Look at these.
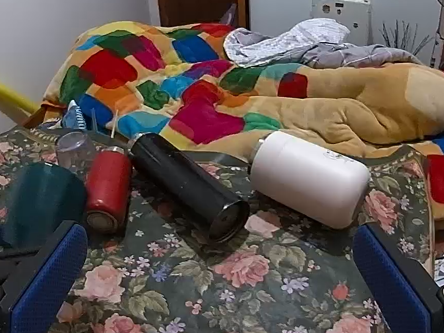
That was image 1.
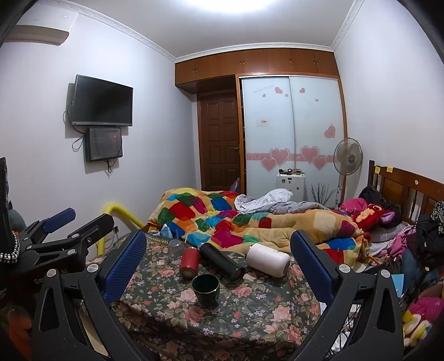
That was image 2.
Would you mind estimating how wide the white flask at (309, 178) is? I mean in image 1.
About 8.1 centimeters across.
